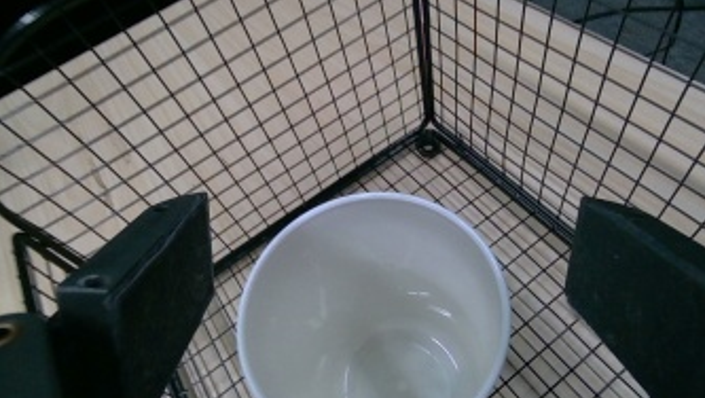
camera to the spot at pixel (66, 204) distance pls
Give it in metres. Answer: 0.320
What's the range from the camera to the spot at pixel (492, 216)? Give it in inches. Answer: 10.0
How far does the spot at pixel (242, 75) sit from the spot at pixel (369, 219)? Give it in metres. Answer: 0.256
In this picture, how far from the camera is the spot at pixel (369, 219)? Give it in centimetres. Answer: 15.0
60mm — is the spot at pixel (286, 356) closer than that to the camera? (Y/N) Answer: N
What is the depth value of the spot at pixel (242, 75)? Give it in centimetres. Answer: 36.4
